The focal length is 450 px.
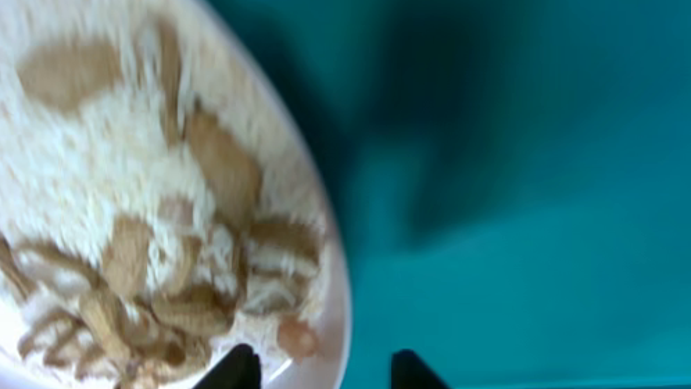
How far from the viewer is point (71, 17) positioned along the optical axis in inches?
3.53

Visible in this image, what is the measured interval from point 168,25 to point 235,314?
7.5 cm

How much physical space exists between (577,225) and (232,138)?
7.9cm

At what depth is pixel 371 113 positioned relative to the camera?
0.326ft

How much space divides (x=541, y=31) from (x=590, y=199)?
0.124 ft

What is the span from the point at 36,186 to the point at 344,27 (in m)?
0.091

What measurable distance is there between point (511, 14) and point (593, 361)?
0.297ft

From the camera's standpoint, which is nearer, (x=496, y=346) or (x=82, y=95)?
(x=82, y=95)

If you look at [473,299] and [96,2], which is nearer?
[96,2]

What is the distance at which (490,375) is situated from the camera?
12.7 centimetres

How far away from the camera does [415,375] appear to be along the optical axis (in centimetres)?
7.8

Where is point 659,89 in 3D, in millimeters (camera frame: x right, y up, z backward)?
(59, 20, -88)

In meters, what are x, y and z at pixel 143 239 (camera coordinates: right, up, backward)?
(-0.052, -0.012, -0.114)

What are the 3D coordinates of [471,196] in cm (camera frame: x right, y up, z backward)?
(2.8, -0.1, -10.4)

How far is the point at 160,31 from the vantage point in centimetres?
8.6

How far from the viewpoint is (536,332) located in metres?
0.118

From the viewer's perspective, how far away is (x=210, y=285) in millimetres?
117

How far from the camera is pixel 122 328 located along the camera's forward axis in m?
0.133

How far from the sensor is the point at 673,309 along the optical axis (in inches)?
4.24
